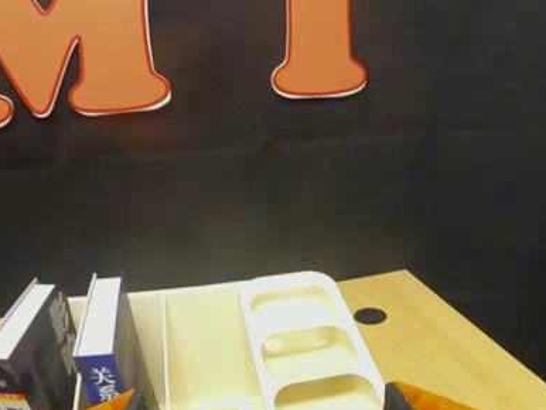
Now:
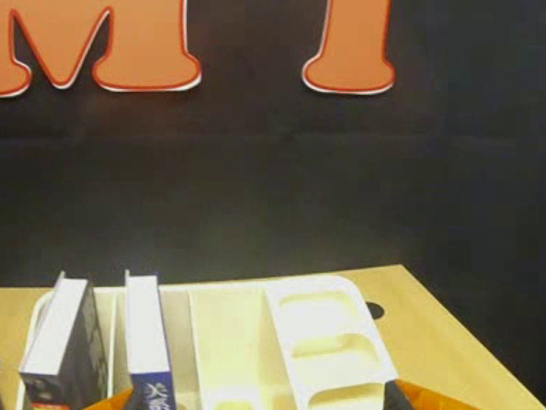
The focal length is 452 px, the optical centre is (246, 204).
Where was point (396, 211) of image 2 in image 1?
[391, 213]
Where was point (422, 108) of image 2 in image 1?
[400, 105]
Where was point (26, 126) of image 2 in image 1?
[13, 156]
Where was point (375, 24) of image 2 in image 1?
[338, 26]
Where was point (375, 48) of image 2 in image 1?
[341, 50]
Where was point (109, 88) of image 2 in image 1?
[86, 113]
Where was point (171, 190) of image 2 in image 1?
[158, 207]
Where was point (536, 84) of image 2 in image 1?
[518, 68]
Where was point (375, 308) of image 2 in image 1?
[374, 312]
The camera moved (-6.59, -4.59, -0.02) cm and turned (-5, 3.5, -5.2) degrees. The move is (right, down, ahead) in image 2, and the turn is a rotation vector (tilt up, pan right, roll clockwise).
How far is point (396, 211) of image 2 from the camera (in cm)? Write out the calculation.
In image 1: (391, 213)
Lens distortion: too large to triangulate
Depth ≈ 82.2 cm
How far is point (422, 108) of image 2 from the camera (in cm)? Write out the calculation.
In image 1: (400, 105)
Lens distortion: too large to triangulate
Depth ≈ 73.0 cm
